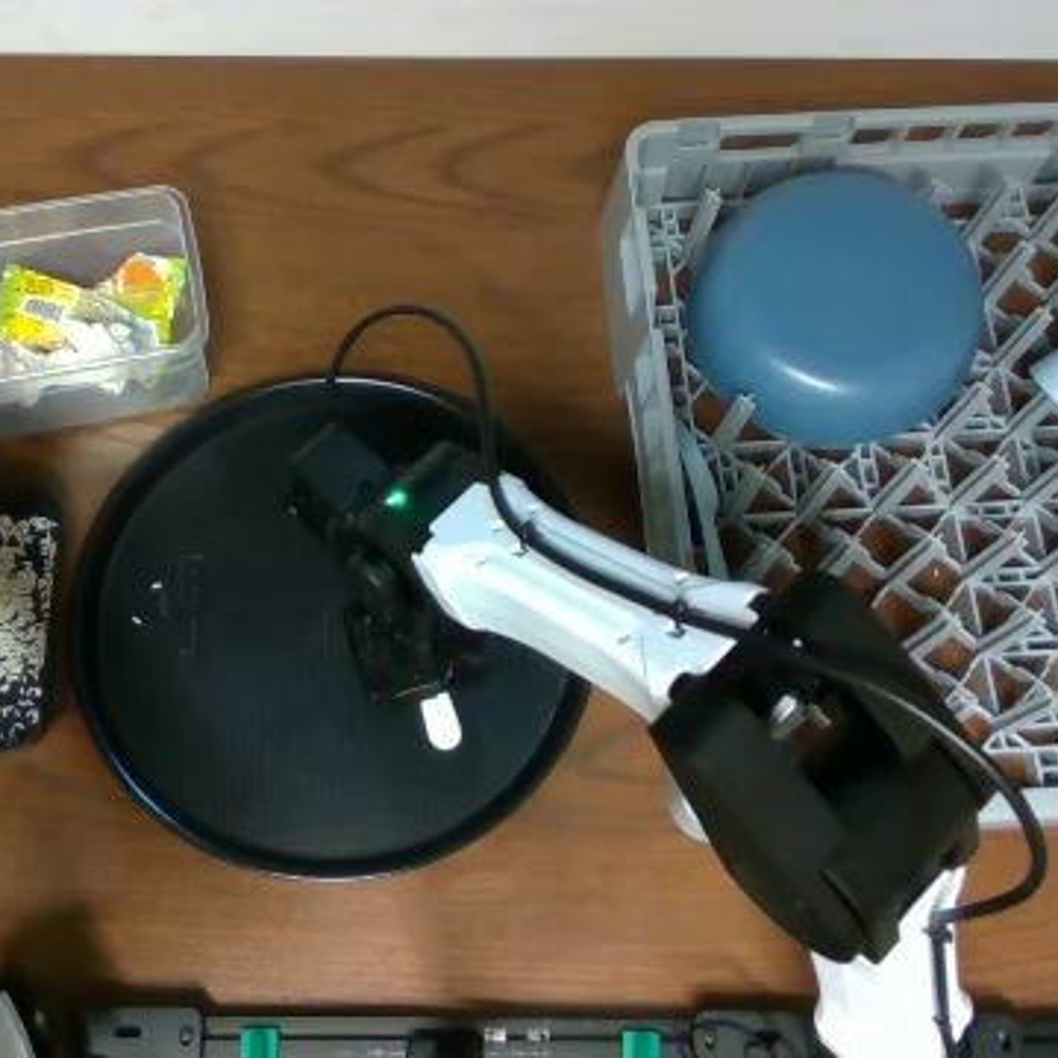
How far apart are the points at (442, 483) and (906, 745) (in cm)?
25.0
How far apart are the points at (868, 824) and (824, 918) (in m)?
0.04
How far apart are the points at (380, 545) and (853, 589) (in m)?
0.23
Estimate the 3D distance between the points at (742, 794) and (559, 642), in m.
0.12
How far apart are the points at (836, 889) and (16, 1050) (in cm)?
41.8
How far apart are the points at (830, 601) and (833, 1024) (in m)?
0.28
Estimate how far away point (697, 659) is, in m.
0.50
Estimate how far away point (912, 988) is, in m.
0.58
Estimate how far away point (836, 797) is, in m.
0.50
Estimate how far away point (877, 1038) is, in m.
0.62
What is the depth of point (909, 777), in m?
0.50
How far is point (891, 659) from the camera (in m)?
0.49
